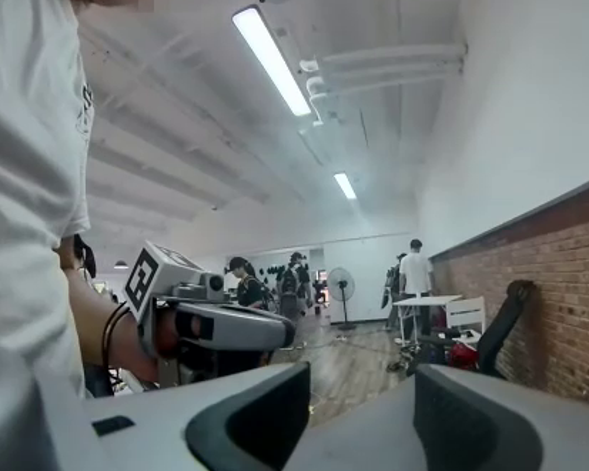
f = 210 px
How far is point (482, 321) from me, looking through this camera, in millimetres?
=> 1284 millimetres
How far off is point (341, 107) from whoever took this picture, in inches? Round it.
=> 90 inches
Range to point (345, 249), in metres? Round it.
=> 4.72 metres
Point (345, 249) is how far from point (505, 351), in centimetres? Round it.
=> 378 centimetres
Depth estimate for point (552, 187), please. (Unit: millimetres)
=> 498 millimetres
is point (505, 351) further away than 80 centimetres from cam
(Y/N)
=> Y
